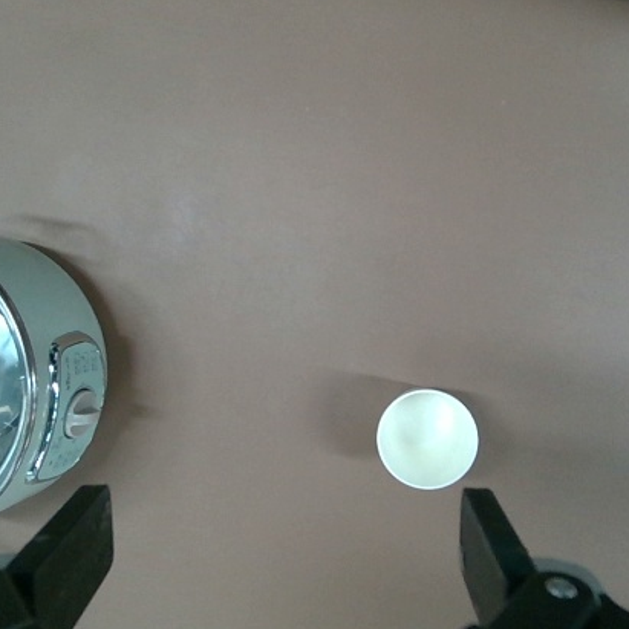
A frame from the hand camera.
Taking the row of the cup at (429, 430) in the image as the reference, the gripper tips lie below it.
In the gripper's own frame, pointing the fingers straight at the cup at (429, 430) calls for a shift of 3.7 inches to the right and 2.9 inches down.
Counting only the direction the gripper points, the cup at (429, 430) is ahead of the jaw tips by 12.1 inches.
